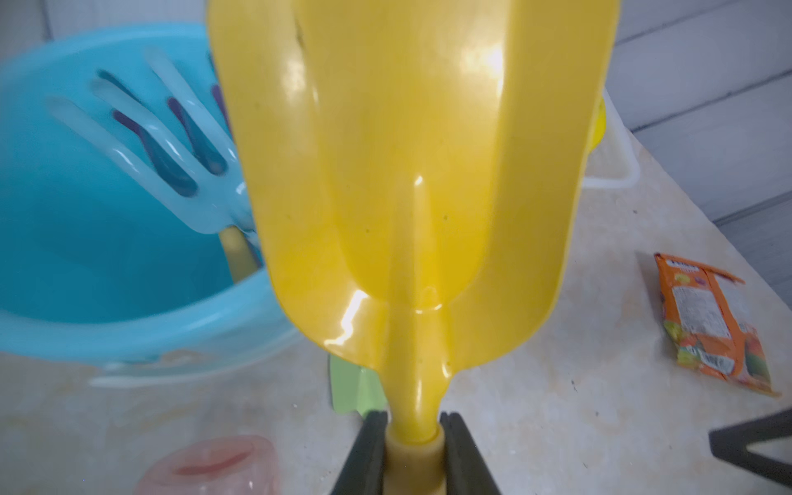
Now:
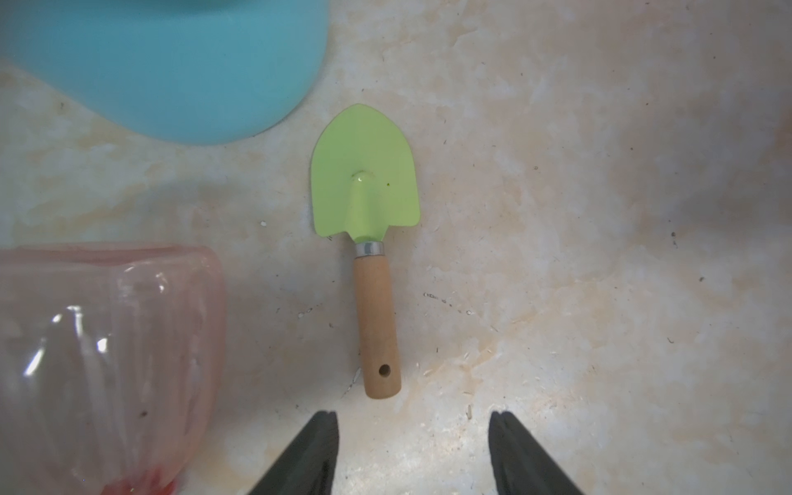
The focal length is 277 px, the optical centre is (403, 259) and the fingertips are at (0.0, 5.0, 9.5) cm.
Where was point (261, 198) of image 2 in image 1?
[293, 386]
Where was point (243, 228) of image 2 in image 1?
[280, 411]
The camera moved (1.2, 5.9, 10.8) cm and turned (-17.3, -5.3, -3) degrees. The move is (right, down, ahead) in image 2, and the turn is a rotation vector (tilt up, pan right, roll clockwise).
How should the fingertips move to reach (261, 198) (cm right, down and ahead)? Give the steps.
Match in image 1: (293, 386)
Lens distortion: small, but non-square pixels can throw off triangulation
Depth ≈ 18.0 cm
Right of the camera ≈ -9.3 cm
Down from the camera ≈ -3.8 cm
Offset = (right, down, depth) − fingertips = (-9.3, -3.8, 18.0) − (0.0, 5.0, 9.5) = (-9.3, -8.8, 8.5) cm
Between the fingers? no
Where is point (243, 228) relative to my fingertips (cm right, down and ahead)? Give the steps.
Match in image 1: (280, 411)
Lens distortion: small, but non-square pixels can throw off triangulation
Depth ≈ 17.6 cm
Right of the camera = (x − centre x) × depth ÷ focal length = (243 − 403) × 17.6 ÷ 277 = -10.2 cm
Down from the camera = (y − centre y) × depth ÷ focal length = (228 − 259) × 17.6 ÷ 277 = -2.0 cm
Offset = (right, down, depth) − fingertips = (-10.2, -2.0, 17.6) − (0.0, 5.0, 9.5) = (-10.2, -7.0, 8.1) cm
Between the fingers? no
